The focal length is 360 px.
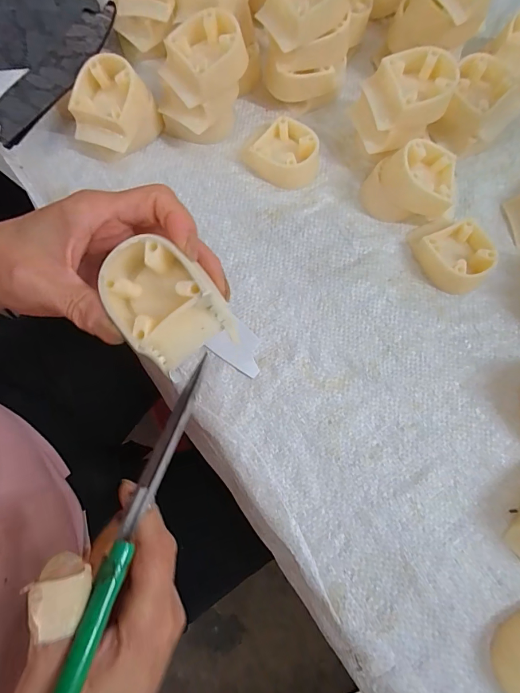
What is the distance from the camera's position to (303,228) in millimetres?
292

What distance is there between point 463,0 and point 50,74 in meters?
0.317

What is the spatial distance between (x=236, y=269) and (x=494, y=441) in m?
0.227

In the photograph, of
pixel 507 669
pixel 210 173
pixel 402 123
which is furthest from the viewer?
pixel 210 173

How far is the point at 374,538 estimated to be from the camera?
24.3 cm

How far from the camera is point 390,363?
27.1 centimetres

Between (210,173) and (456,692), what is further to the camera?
(210,173)

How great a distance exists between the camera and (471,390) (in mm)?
268

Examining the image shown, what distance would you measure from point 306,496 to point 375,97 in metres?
0.296

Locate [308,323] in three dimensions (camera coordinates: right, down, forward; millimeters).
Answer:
(37, -17, 276)

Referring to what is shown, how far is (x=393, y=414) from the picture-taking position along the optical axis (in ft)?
0.864

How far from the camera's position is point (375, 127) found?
0.275 metres

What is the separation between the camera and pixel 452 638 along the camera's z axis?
0.230 m

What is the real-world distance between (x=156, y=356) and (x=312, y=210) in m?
0.190

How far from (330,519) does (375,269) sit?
18.8cm

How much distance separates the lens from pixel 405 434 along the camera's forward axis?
0.261 m

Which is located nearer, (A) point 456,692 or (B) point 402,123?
(A) point 456,692

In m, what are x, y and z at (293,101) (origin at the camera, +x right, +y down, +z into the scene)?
(0.028, -0.207, 0.306)

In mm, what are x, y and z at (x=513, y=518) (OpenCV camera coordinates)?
(173, 117, 247)

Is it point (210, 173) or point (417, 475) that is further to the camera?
point (210, 173)

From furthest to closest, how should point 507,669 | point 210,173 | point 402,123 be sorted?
1. point 210,173
2. point 402,123
3. point 507,669

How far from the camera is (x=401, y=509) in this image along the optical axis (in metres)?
0.247

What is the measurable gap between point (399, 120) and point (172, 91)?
0.171m
